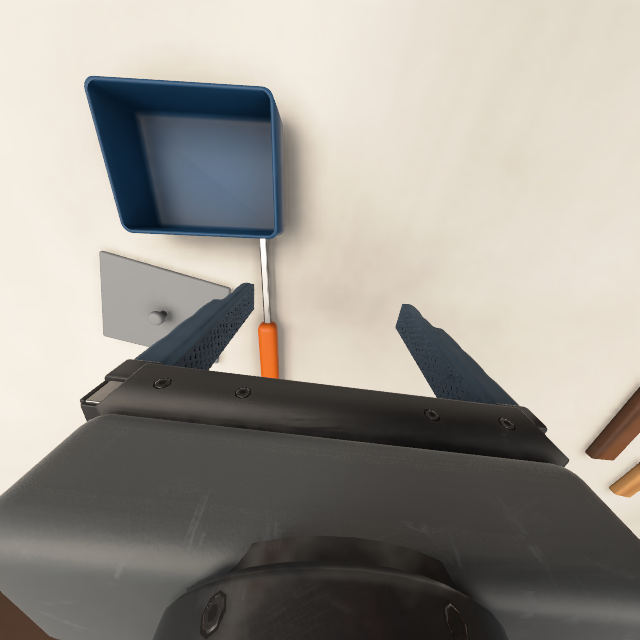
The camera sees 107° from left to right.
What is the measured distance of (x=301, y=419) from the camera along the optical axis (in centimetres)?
6.5

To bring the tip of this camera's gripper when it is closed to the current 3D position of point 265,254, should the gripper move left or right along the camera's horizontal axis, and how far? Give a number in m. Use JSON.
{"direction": "left", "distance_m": 0.062}

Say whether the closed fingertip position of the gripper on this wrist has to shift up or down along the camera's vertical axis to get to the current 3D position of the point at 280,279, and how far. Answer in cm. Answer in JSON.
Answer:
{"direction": "up", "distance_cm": 3.4}

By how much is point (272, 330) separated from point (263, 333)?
0.035 ft

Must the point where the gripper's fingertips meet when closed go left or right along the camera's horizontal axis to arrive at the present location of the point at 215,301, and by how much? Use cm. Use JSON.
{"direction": "left", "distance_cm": 7.6}

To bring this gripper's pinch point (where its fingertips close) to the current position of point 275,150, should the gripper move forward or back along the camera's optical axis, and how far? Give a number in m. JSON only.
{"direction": "back", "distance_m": 0.032}

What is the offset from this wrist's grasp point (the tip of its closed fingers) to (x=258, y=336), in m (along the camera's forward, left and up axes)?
(0.064, 0.078, -0.031)

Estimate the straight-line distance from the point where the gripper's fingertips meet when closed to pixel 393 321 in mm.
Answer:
116

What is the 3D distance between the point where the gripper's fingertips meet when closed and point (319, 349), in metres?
0.106

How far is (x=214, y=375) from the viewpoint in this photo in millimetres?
76

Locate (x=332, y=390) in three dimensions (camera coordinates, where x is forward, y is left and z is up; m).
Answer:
(0.077, -0.004, -0.023)

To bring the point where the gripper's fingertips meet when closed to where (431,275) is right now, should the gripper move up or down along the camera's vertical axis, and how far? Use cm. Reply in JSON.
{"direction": "up", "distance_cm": 3.8}

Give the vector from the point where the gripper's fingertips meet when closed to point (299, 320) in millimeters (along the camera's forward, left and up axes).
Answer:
(77, 31, -13)

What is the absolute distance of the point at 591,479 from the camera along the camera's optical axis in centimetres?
41.4

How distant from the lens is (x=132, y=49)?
18.9 centimetres

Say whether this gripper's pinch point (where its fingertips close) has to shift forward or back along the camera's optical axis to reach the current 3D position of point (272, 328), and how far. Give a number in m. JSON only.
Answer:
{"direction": "forward", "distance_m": 0.060}

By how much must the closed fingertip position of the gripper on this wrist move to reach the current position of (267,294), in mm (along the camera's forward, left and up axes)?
(50, 64, 16)

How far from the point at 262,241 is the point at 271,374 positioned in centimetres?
15.6

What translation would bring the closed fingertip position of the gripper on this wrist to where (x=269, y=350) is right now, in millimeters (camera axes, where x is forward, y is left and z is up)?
(68, 66, -48)
